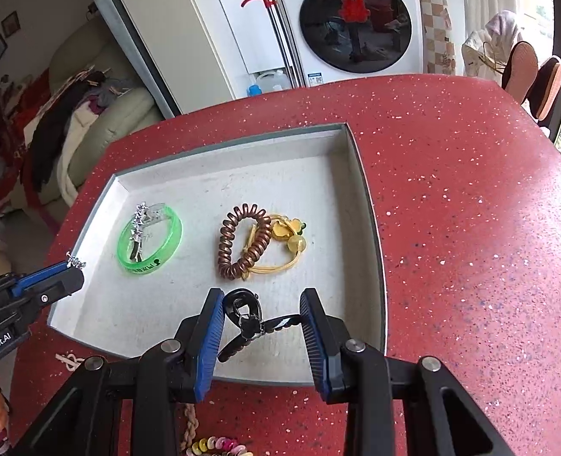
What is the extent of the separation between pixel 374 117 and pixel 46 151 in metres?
1.210

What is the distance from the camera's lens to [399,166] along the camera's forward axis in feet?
0.741

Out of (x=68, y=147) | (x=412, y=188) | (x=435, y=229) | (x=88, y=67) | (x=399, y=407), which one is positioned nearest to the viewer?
(x=399, y=407)

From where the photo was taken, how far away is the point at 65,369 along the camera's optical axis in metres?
0.174

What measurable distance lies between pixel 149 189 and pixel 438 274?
31.6cm

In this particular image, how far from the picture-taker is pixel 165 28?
67.7cm

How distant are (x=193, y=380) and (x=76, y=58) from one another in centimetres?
178.3

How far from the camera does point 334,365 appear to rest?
0.069m

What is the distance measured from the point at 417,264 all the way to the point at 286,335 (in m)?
0.105

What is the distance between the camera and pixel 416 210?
0.640 feet

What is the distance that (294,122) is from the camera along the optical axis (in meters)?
0.306

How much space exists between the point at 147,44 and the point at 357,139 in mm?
966

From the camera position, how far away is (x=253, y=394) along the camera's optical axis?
144mm

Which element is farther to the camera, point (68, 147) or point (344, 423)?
point (68, 147)

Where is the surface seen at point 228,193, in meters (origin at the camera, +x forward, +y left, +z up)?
(0.252, 0.050, 0.034)

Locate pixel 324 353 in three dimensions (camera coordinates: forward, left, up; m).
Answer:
(0.072, -0.014, -0.038)

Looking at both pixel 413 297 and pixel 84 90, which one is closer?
pixel 413 297

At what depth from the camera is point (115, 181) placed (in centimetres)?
28.8

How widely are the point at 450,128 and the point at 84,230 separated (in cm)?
43.6

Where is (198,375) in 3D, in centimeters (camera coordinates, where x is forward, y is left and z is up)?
(6.3, 2.2, -4.2)

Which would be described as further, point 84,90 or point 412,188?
point 84,90

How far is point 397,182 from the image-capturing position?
0.707 feet

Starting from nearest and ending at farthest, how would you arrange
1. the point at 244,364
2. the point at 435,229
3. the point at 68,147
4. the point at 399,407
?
the point at 399,407, the point at 244,364, the point at 435,229, the point at 68,147
